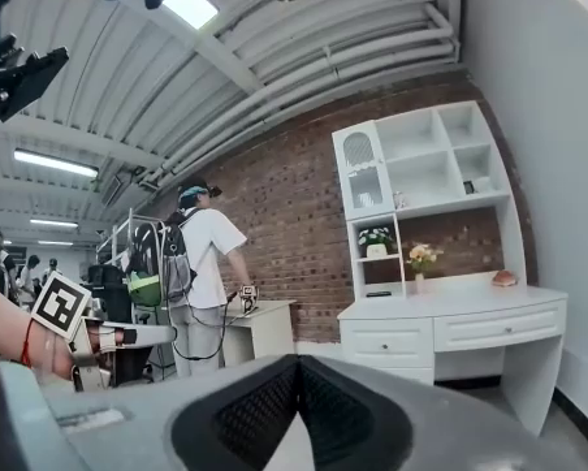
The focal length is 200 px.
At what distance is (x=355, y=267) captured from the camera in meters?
1.138

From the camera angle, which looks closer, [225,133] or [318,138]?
[318,138]

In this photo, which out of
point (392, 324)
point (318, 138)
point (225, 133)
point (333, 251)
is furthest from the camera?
point (225, 133)

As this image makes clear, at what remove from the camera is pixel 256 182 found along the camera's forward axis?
2.012m

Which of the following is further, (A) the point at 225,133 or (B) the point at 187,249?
(A) the point at 225,133

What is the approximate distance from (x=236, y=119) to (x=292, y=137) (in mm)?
681

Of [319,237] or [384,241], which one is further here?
[319,237]

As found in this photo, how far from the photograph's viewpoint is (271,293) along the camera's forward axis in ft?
5.777

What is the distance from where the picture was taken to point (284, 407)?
0.080m

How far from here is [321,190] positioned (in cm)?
165.3

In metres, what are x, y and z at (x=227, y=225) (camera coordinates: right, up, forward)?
(-0.341, 0.053, 0.981)

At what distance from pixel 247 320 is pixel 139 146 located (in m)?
2.892

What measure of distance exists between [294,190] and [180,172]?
178.0 cm

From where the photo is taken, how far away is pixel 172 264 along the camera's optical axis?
0.858 m

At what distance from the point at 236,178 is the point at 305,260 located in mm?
1259

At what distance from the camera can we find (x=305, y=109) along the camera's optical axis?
72.54 inches

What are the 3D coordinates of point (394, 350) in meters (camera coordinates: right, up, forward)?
(0.413, -0.463, 0.667)

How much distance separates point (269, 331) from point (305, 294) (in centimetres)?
46.6

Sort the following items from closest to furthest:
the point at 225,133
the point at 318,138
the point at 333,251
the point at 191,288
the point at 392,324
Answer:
the point at 392,324
the point at 191,288
the point at 333,251
the point at 318,138
the point at 225,133

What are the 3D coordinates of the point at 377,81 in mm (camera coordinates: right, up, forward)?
(751, 1434, 1507)

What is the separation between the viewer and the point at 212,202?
91.77 inches

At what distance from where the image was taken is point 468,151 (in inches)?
36.62

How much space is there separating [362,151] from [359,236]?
549 millimetres
